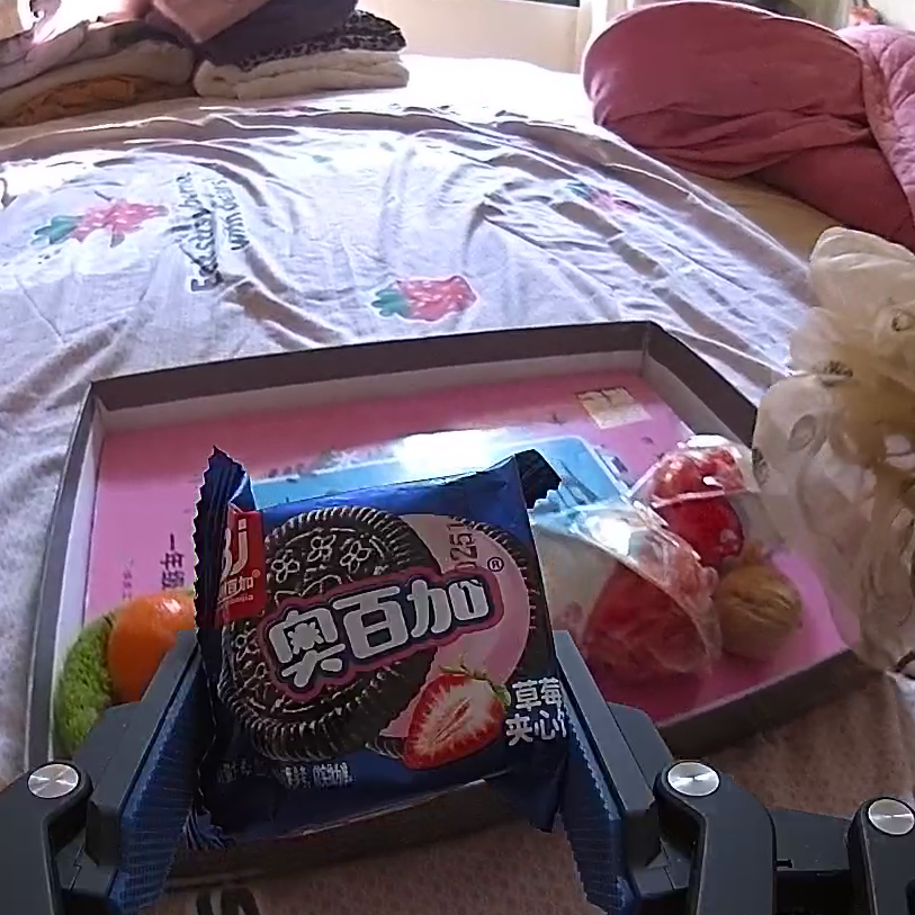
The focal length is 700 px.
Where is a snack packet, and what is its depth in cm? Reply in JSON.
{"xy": [376, 645], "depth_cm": 10.0}
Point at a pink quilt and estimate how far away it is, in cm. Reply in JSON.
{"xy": [907, 136], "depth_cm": 56.4}
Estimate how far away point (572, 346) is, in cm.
36.0
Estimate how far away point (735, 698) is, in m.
0.17
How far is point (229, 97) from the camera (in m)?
1.03
